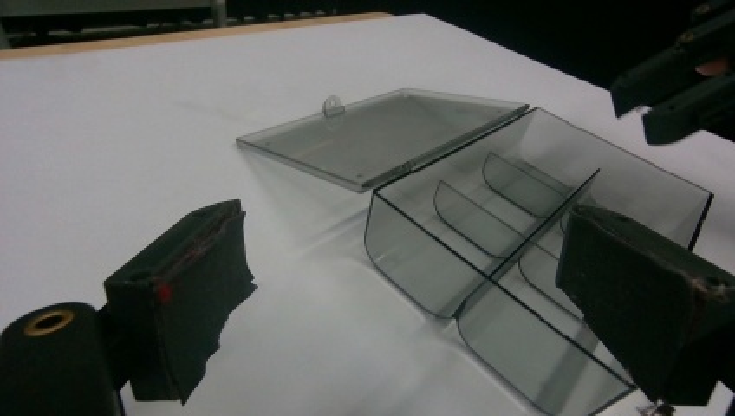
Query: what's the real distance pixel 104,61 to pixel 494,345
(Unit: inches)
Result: 15 in
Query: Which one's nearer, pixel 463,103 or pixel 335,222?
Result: Pixel 335,222
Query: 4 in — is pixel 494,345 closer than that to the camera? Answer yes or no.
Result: No
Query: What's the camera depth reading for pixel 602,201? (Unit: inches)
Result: 11 in
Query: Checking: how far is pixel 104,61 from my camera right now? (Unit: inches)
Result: 13 in
